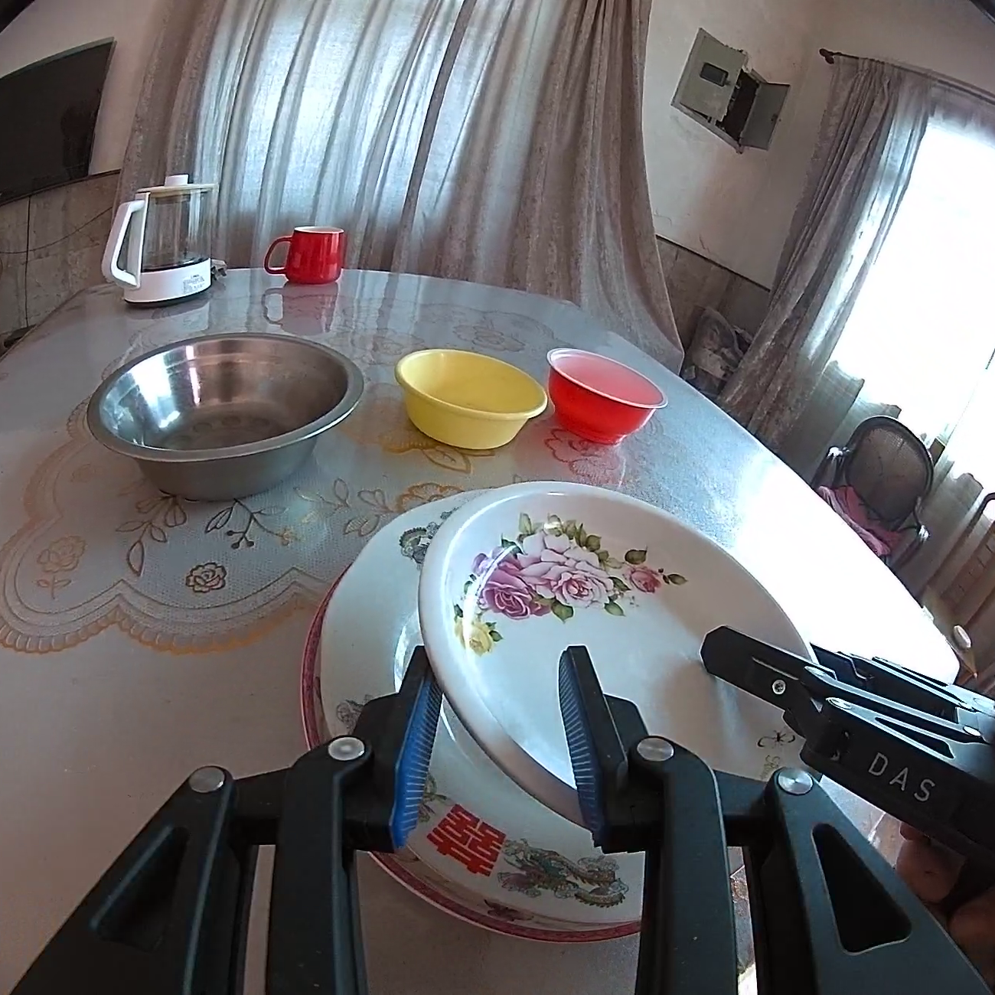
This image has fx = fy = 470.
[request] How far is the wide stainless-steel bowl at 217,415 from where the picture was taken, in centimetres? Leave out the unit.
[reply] 27.4
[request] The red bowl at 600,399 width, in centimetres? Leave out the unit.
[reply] 9.1
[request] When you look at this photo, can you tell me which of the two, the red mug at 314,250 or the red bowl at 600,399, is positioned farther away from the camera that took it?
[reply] red mug
